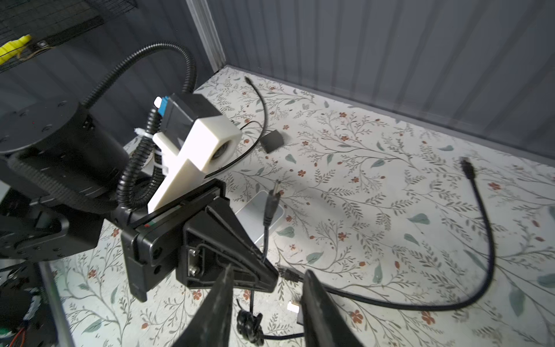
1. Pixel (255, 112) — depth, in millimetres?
approx. 566 mm
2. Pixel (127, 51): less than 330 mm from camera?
no
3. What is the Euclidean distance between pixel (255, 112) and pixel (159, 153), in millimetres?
approx. 447 mm
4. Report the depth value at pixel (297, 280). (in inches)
approx. 12.0 in
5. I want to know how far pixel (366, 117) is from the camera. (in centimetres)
approx. 47.6 cm
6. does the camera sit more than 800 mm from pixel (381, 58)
no
